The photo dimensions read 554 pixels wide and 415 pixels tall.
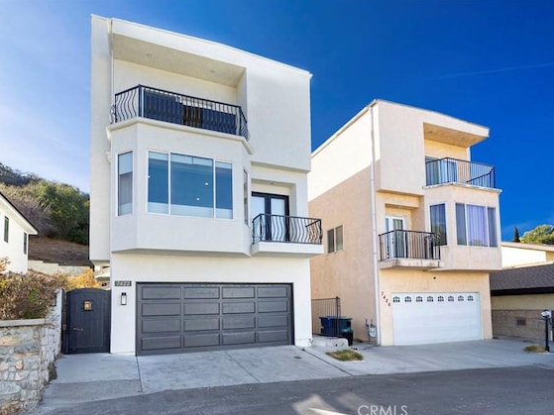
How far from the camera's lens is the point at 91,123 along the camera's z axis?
13.4 metres

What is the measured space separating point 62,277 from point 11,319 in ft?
20.2

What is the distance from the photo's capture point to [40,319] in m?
7.55

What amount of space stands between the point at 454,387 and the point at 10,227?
72.1ft

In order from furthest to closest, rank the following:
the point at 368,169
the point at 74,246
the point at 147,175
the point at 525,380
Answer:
the point at 74,246 → the point at 368,169 → the point at 147,175 → the point at 525,380

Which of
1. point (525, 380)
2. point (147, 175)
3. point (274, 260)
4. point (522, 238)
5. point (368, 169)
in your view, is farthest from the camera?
point (522, 238)

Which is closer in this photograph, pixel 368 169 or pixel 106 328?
pixel 106 328

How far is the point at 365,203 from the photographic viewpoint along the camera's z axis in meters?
17.4

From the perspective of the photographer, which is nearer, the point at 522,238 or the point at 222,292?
the point at 222,292

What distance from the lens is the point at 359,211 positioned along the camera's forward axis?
17.8 meters

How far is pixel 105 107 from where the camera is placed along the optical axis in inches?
535

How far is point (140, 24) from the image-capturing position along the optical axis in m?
13.1

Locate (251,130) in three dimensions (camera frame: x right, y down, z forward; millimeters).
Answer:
(-840, -2523, 14463)

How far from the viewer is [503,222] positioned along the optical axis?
814 inches

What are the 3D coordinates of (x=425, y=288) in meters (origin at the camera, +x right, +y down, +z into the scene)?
(5.82, 3.18, 17.25)

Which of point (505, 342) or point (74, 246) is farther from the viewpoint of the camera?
point (74, 246)

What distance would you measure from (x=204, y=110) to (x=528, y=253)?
23.3m

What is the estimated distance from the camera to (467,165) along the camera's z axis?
18920mm

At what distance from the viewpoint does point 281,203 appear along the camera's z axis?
1543 cm

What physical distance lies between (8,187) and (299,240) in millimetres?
31937

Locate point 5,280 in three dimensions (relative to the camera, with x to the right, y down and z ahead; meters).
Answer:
(-4.56, 1.23, 7.49)

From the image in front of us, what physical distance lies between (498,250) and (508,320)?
12.7 feet

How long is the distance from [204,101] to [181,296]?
608 centimetres
